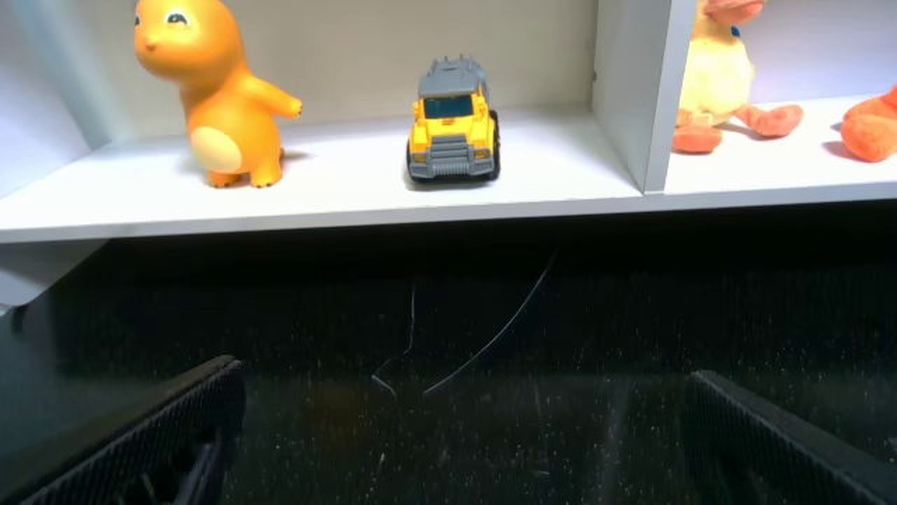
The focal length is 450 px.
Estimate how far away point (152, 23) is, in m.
0.277
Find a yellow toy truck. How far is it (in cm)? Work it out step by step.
Position in the image: (453, 142)
Endpoints: (415, 120), (498, 120)
Span in pixels = 498 - 415 = 83 px
Physical span: about 5.7 cm
Depth = focal length * physical span / span in pixels = 450 * 5.7 / 83 = 30.9 cm
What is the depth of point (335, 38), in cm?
43.5
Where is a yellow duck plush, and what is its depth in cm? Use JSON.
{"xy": [715, 98], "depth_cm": 33.9}
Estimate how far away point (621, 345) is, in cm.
30.4
